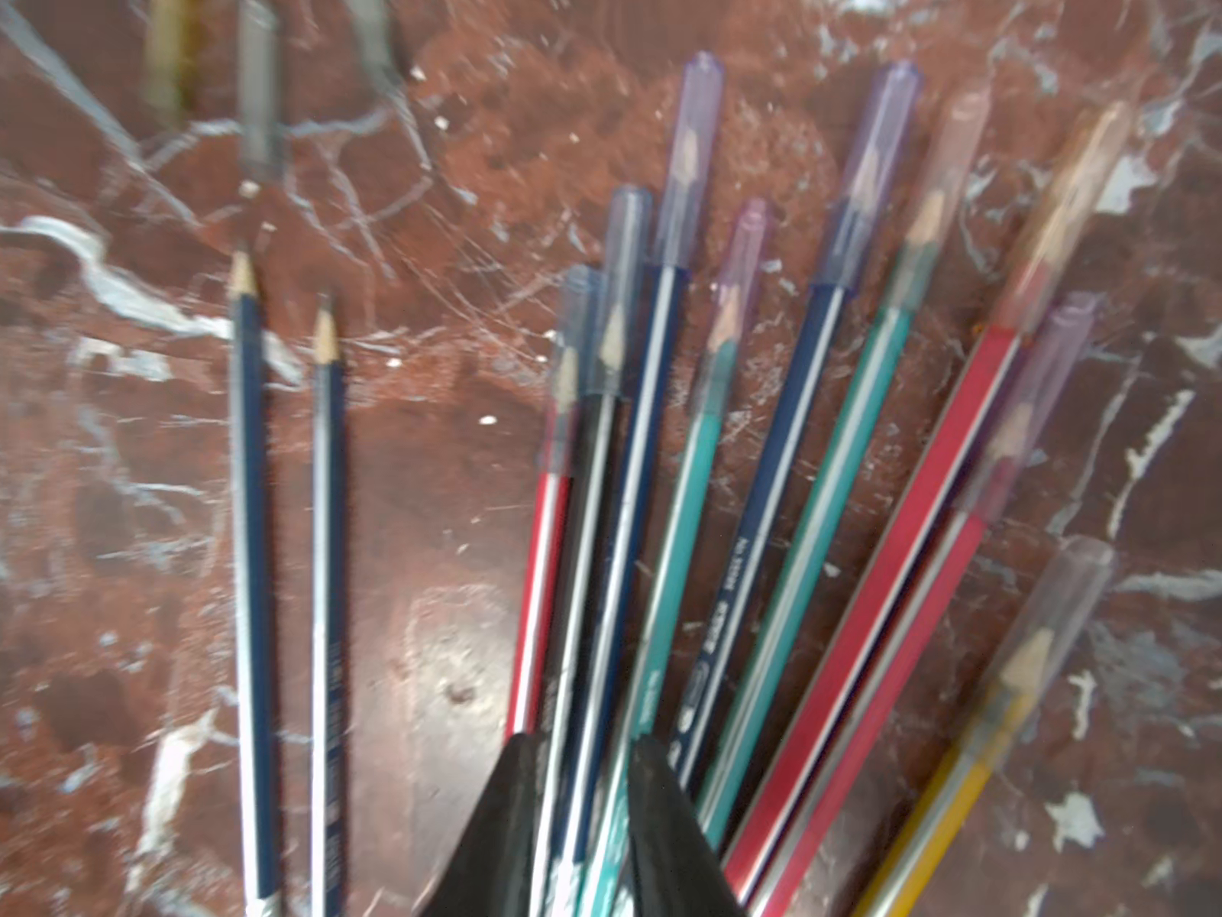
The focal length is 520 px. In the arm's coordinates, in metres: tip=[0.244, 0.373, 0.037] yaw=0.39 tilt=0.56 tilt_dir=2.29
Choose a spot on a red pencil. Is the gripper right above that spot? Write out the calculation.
Red pencil: pixel (1055, 227)
Going straight down, the gripper lands at: (601, 708)
Gap right in the image ~ 0.093 m
Gap up in the image ~ 0.098 m
Image right, in the arm's axes = (cos(yaw), sin(yaw)) = (cos(0.39), sin(0.39)) = (0.925, 0.380)
Image up, in the arm's axes = (-sin(yaw), cos(yaw)) = (-0.380, 0.925)
Move = gap right * image right + gap up * image up = 0.093 * (0.925, 0.380) + 0.098 * (-0.380, 0.925) = (0.049, 0.126) m
Target = tip + move = (0.244, 0.373) + (0.049, 0.126) = (0.293, 0.499) m
Distance to move = sqrt(0.049**2 + 0.126**2) = 0.135 m
Lined up (within 0.02 m)? 0.135 >= 0.02, so no
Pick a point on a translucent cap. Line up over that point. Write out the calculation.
Translucent cap: pixel (698, 109)
Going straight down, the gripper lands at: (601, 708)
Gap right in the image ~ 0.022 m
Gap up in the image ~ 0.129 m
Image right, in the arm's axes = (cos(yaw), sin(yaw)) = (cos(0.39), sin(0.39)) = (0.925, 0.380)
Image up, in the arm's axes = (-sin(yaw), cos(yaw)) = (-0.380, 0.925)
Move = gap right * image right + gap up * image up = 0.022 * (0.925, 0.380) + 0.129 * (-0.380, 0.925) = (-0.029, 0.128) m
Target = tip + move = (0.244, 0.373) + (-0.029, 0.128) = (0.215, 0.501) m
Distance to move = sqrt((-0.029)**2 + 0.128**2) = 0.131 m
Lined up already (within 0.02 m)? 0.131 >= 0.02, so no
